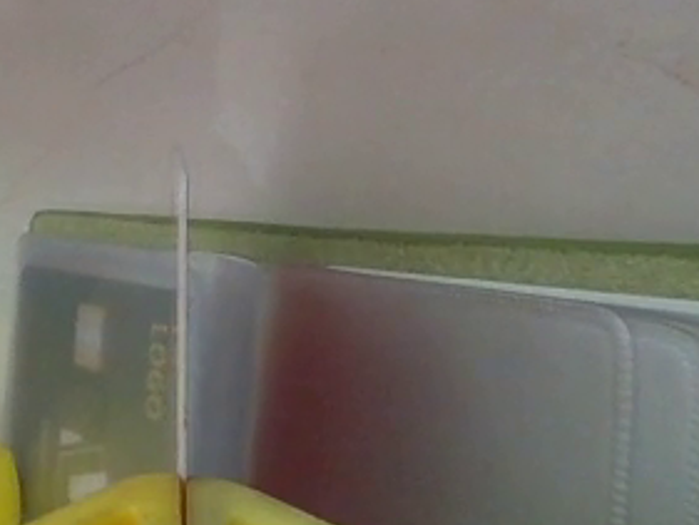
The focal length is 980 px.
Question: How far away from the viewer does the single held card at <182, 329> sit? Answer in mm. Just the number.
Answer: 142

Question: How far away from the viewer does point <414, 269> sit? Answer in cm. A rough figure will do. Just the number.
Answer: 13

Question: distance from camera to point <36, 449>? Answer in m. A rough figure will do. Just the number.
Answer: 0.17

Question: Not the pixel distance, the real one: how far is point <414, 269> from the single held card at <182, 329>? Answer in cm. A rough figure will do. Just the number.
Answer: 3

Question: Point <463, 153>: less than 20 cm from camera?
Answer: Yes.

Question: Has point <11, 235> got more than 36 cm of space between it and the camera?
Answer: No.

